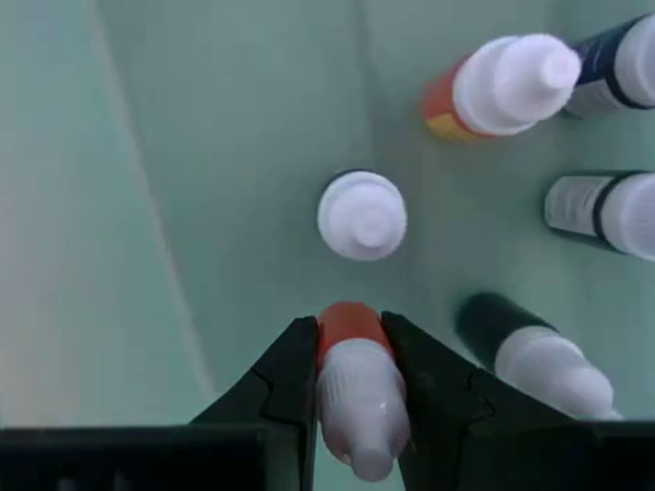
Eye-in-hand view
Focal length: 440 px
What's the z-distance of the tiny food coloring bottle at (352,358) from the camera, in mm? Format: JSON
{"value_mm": 77}
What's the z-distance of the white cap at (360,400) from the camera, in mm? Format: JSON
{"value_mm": 70}
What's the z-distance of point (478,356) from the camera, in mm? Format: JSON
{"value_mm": 110}
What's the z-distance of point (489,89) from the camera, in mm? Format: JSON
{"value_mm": 79}
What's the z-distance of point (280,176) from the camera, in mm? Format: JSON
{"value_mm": 116}
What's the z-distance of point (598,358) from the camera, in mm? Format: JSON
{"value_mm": 129}
